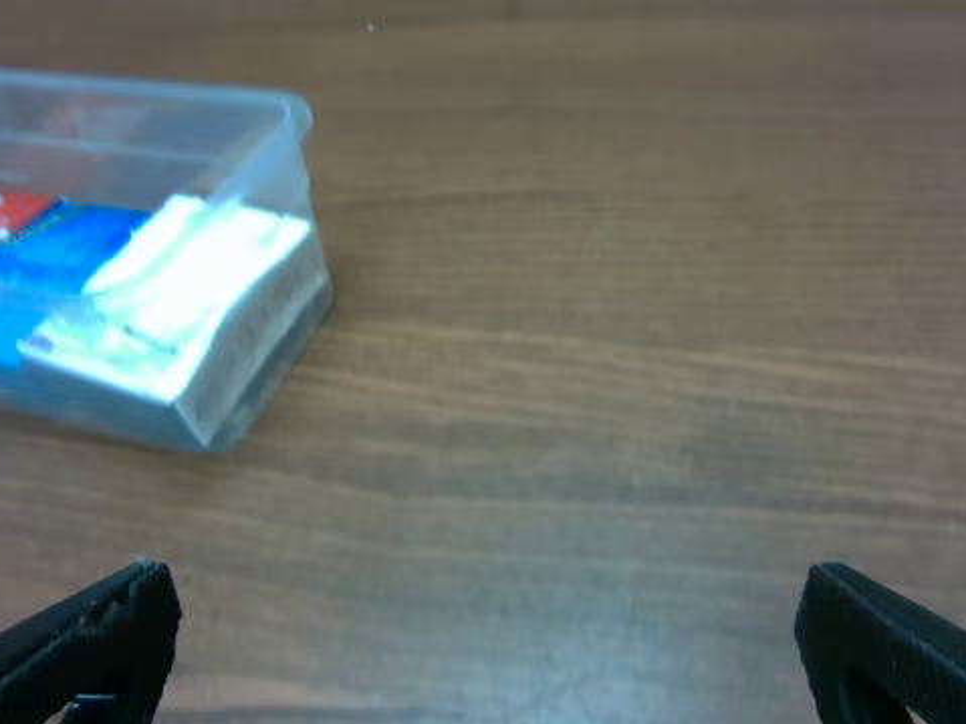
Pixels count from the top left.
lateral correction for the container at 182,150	left
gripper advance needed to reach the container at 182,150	0.245m
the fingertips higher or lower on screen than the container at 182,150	lower
